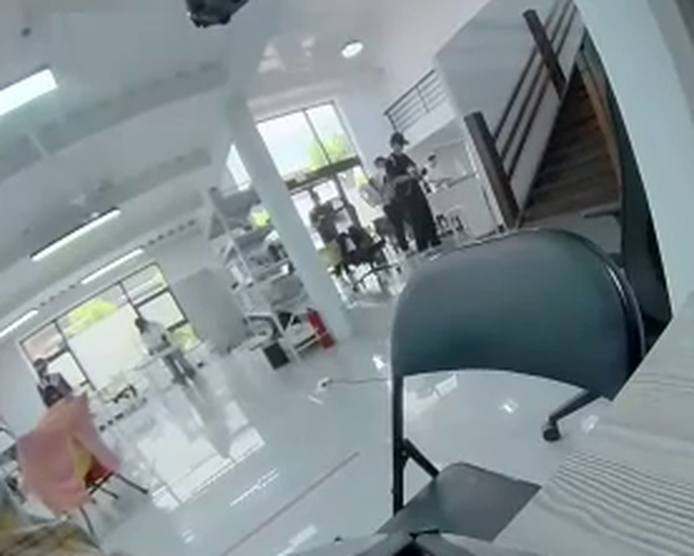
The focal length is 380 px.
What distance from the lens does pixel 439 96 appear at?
12.486ft

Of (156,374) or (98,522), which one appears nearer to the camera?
(98,522)

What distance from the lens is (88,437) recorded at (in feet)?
7.41

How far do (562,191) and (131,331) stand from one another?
16.203 feet

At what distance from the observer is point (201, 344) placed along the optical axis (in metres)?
4.34

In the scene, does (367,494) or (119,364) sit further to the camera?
(119,364)

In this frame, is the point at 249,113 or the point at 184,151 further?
the point at 184,151

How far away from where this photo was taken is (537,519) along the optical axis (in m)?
0.13

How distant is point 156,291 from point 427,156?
344.8cm

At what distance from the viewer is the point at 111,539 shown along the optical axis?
1.95 metres

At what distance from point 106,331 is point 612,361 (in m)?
5.01

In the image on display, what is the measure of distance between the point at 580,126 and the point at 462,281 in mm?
4014

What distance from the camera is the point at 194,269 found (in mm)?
4394

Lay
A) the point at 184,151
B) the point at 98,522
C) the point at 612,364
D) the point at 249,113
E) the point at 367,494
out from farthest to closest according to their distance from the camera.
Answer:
the point at 184,151 > the point at 249,113 > the point at 98,522 > the point at 367,494 > the point at 612,364

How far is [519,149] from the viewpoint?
373.7cm

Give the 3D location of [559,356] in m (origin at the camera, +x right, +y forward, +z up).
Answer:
(0.241, 0.377, -0.085)

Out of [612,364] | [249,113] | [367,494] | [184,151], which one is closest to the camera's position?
[612,364]

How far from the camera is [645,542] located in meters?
0.09

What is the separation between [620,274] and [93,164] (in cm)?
417.1

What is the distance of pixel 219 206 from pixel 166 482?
2643mm

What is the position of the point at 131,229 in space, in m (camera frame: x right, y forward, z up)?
(-2.503, 4.273, 0.618)

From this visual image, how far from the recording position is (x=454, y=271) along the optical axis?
532mm

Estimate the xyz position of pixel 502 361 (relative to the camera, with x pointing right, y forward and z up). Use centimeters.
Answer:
(20.2, 45.5, -10.7)
